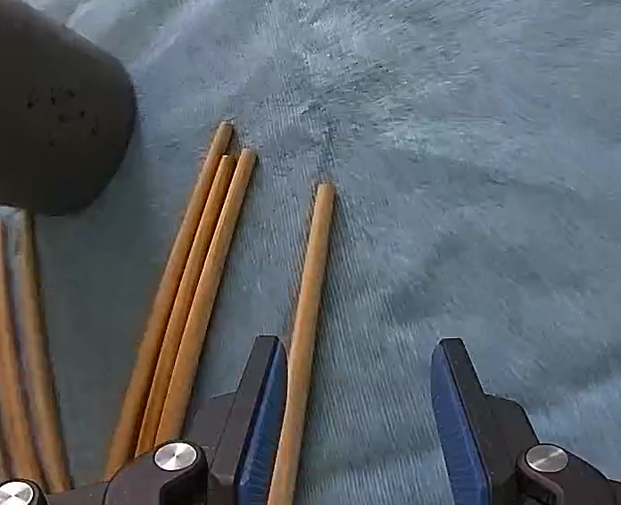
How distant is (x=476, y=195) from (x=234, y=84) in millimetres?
95

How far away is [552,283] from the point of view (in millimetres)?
133

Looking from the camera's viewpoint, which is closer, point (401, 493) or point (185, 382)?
point (401, 493)

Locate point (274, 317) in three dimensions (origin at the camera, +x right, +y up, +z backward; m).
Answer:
(-0.011, -0.020, -0.167)

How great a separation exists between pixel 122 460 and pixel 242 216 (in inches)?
3.82

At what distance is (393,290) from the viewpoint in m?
0.152

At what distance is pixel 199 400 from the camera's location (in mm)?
176

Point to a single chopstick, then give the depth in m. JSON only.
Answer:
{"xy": [308, 300], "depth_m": 0.159}

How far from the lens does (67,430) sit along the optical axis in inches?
8.01

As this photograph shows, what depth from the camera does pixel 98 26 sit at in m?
0.227

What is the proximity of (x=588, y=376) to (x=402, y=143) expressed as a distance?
84mm

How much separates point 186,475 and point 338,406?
0.082 m

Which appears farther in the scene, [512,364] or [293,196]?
[293,196]

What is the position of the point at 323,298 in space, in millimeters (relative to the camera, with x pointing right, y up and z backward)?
(4, -14, -161)

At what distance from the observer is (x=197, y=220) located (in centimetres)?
18.2

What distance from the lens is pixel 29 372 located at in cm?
21.8

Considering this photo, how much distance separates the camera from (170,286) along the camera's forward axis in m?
0.181
